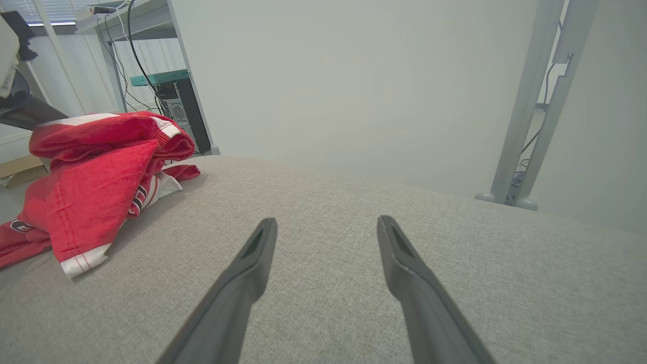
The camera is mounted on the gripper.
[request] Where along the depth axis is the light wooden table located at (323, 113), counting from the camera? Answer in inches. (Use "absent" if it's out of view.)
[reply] absent
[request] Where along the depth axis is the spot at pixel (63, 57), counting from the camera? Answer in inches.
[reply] 57.9 inches.
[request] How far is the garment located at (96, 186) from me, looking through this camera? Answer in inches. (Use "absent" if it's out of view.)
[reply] 9.4 inches.
